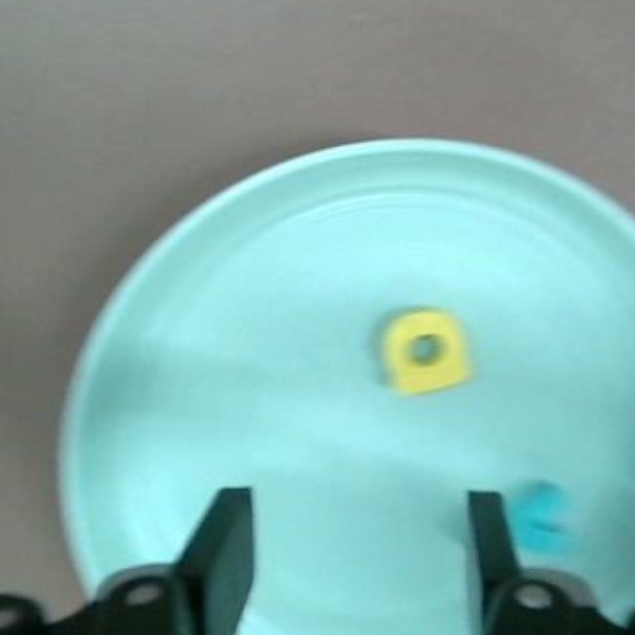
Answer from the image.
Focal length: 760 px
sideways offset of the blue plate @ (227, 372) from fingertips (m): 0.046 left
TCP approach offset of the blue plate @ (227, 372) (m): 0.074
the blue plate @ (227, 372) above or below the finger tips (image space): above
